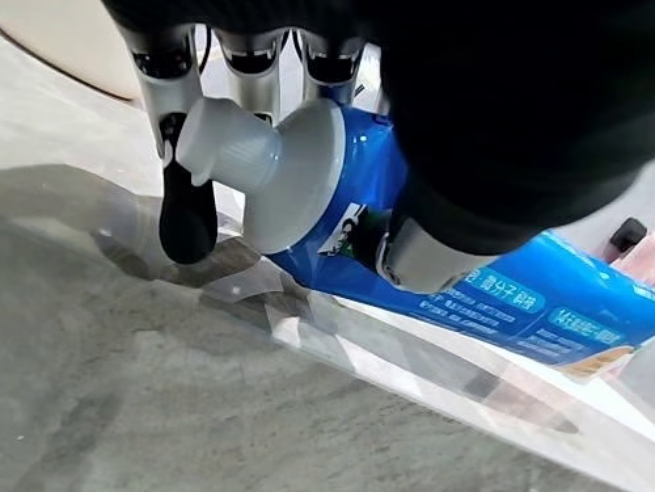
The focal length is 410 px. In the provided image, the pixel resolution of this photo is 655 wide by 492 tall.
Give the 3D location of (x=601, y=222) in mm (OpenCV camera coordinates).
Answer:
(513, -44, 778)

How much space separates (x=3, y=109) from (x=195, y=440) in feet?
0.46

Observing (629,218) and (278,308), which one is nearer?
(278,308)

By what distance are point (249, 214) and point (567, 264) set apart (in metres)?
0.13

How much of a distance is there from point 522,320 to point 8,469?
7.83 inches

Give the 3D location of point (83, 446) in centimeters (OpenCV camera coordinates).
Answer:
(-8.0, 6.6, 13.1)

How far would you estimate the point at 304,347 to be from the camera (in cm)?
13.9

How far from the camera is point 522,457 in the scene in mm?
192

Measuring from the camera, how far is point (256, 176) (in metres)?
0.12

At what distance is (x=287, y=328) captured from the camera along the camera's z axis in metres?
0.14

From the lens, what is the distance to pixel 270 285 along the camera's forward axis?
6.30 inches

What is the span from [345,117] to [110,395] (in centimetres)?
11.3

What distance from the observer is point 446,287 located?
0.381 ft

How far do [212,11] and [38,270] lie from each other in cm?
8.3

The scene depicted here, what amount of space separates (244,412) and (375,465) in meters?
0.07

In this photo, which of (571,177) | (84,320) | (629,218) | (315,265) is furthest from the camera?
(629,218)

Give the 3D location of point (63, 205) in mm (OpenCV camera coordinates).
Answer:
(-79, -12, 120)

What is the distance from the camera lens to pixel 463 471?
0.610 ft

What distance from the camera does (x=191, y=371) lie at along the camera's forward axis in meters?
0.13

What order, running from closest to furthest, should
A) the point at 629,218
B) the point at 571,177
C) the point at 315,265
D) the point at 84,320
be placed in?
the point at 571,177 < the point at 84,320 < the point at 315,265 < the point at 629,218

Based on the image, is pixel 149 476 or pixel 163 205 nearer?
pixel 163 205

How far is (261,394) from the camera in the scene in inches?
5.57

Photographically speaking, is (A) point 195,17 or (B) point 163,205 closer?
(A) point 195,17
